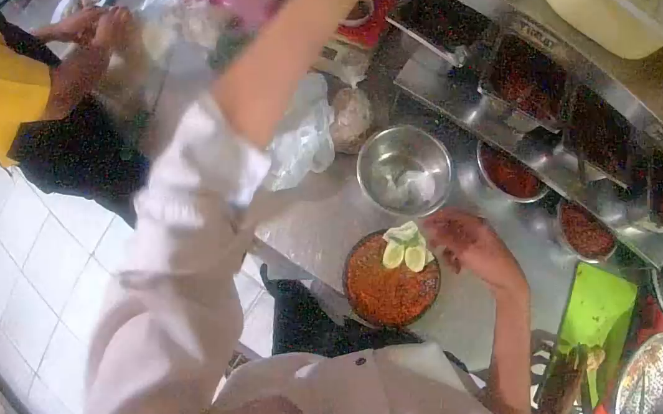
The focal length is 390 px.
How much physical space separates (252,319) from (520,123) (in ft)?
4.201

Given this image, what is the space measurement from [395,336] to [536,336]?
31.5 centimetres

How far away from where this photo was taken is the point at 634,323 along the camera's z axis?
0.659 metres

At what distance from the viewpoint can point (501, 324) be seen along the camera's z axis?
41.7cm

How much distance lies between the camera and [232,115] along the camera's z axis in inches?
11.41

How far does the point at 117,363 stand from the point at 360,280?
53.2 centimetres

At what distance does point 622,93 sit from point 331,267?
0.573 metres

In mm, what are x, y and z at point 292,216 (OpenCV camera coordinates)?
(-77, 18, 753)

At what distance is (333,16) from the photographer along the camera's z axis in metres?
0.296

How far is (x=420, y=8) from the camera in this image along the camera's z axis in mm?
588

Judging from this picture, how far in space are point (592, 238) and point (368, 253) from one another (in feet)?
1.540

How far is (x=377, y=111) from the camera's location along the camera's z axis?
0.729m

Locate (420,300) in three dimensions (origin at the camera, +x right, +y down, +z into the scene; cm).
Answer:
(16.4, 17.4, 68.4)

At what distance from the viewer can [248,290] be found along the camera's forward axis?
5.143ft

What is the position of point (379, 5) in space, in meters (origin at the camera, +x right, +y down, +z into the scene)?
(0.099, -0.442, 0.752)

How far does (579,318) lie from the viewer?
680 mm

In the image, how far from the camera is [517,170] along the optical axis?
690 mm
